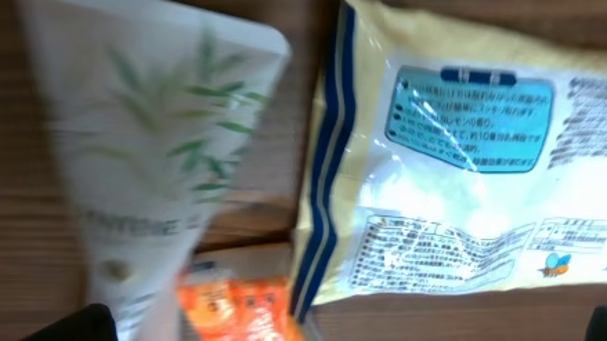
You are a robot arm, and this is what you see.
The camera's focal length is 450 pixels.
Find the distance between the spot at pixel x=145, y=220 and the camera. (Unit: centimetres) Number only. 14.7
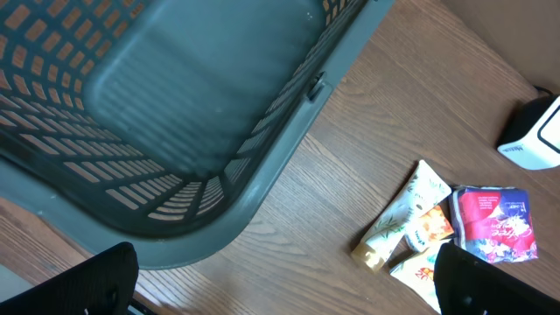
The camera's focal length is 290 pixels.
Find the distance between the scanner located at x=535, y=136 and the camera. (Unit: centimetres) Number only. 48.6
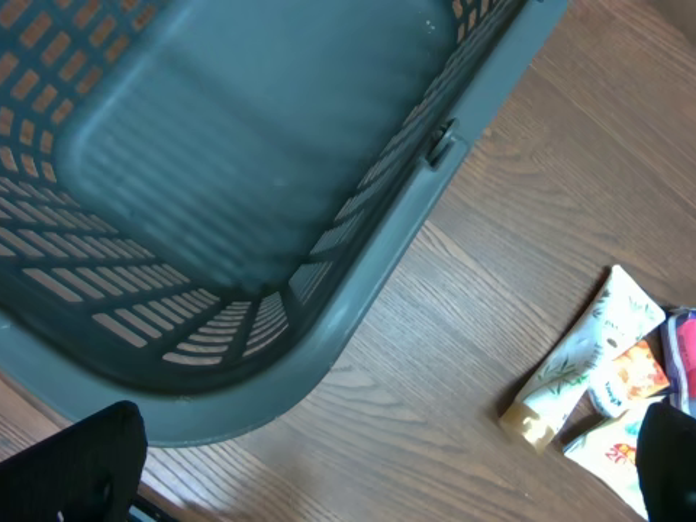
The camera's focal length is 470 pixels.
Find the distance between the spot at pixel x=137, y=353 and the camera. (Unit: centimetres) Number only. 20.7
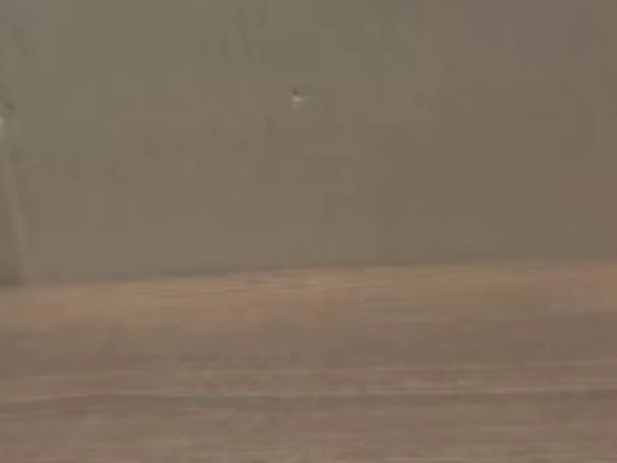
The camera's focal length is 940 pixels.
Find the distance between the spot at pixel x=418, y=21 and the camera. (Unit: centimetres) Number only. 59.2
